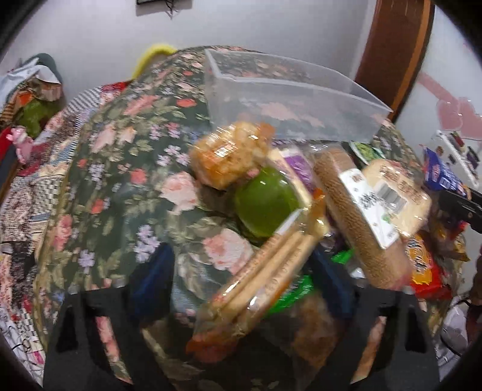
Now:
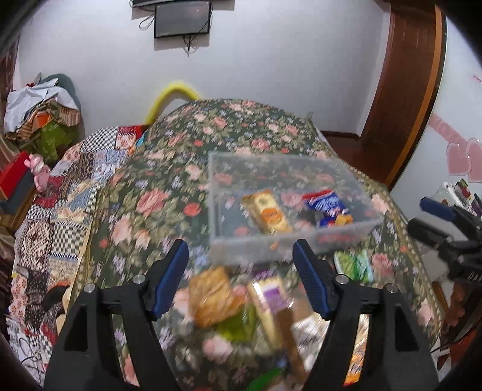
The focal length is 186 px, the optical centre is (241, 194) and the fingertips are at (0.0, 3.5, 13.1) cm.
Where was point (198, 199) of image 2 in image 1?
[193, 97]
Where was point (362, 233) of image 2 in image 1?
[370, 123]
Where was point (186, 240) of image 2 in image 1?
[181, 126]
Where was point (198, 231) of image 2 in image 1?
[195, 116]
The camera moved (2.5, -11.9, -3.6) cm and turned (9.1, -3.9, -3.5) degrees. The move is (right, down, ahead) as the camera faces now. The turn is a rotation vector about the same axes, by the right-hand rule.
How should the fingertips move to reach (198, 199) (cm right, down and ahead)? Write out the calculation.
Match in image 1: (193, 97)
Lens distortion: too large to triangulate
Depth by eye ≈ 31.0 cm
Right of the camera ≈ -7.4 cm
Down from the camera ≈ 0.8 cm
Offset = (right, down, depth) - fingertips = (-7.4, 0.8, 31.0) - (0.0, 3.5, 13.1) = (-7.4, -2.7, 17.9) cm
Is that point where the fingertips would close? no
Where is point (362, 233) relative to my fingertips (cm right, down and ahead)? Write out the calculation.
Match in image 1: (370, 123)
Lens distortion: too large to triangulate
Depth by eye ≈ 23.5 cm
Right of the camera ≈ 18.4 cm
Down from the camera ≈ 6.0 cm
Offset = (right, down, depth) - fingertips = (18.4, 6.0, 23.5) - (0.0, 3.5, 13.1) = (18.4, 2.5, 10.4) cm
Is that point where the fingertips would close? no
